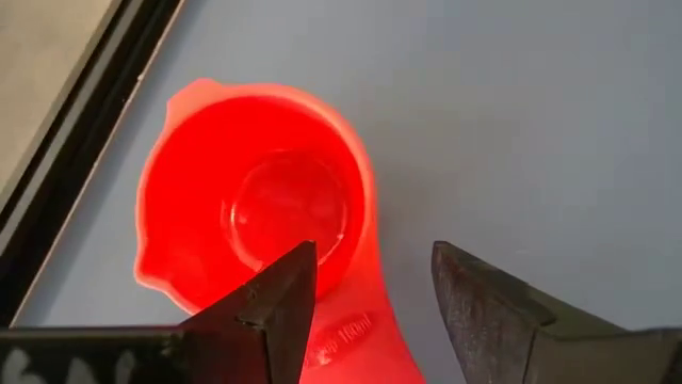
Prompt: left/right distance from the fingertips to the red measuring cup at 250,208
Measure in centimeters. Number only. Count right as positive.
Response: -4.6

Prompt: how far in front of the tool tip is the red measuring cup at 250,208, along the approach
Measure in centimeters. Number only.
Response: 2.7

